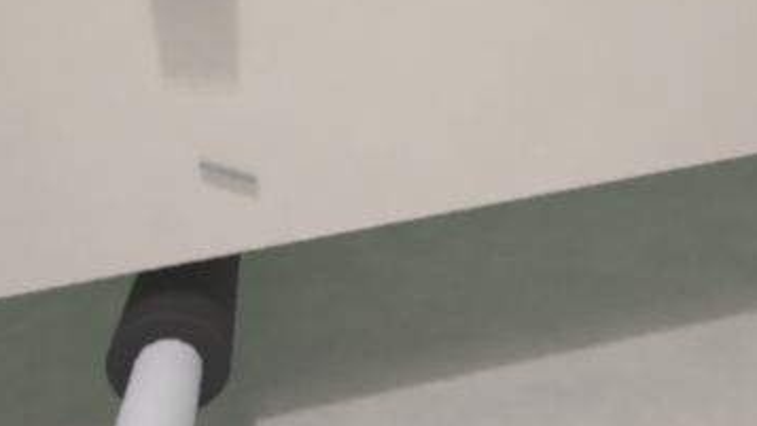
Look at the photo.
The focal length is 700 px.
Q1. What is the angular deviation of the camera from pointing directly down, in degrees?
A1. 24 deg

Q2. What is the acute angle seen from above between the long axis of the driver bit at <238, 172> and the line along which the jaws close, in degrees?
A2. 21 deg

